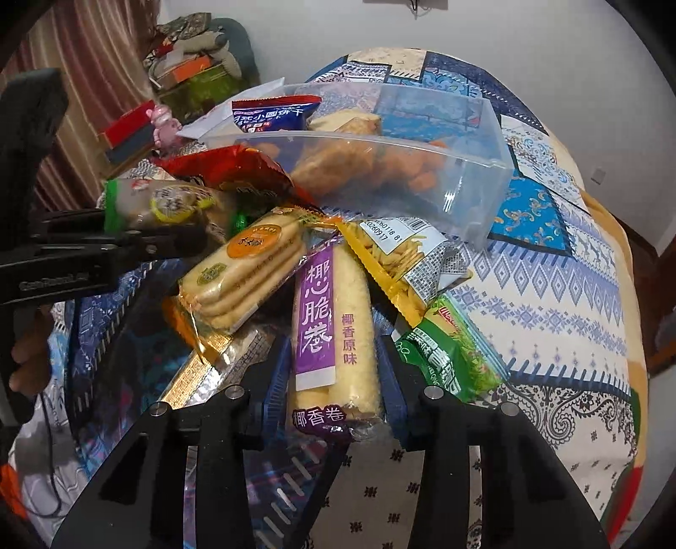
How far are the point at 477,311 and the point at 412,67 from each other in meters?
0.516

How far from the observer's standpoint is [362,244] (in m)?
0.137

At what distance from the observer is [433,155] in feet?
0.443

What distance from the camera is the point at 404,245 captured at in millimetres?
136

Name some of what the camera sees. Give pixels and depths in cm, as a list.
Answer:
- green packet (448,355): 10.9 cm
- bin (465,186): 14.2 cm
- rice cracker pack (245,274): 11.7 cm
- purple-label roll pack (334,334): 10.9 cm
- yellow-edged stick-snack bag (402,257): 13.4 cm

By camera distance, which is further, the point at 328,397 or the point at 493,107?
the point at 493,107

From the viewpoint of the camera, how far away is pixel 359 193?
0.191 m

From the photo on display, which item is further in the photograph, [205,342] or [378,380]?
[205,342]

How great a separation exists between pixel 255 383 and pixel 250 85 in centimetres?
185.3

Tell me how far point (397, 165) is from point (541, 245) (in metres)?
0.143

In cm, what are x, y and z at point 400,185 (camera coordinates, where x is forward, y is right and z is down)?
(16.8, 4.9, -6.5)

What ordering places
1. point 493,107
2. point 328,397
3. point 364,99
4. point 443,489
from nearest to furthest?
point 443,489 → point 328,397 → point 364,99 → point 493,107

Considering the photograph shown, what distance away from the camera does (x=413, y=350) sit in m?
0.119

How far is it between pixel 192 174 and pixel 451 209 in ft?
0.592

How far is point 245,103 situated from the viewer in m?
0.213

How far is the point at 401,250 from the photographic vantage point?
13.5 cm

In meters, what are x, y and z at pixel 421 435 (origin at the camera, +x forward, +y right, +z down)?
(0.063, 0.026, 0.045)

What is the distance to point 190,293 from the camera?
0.359 ft
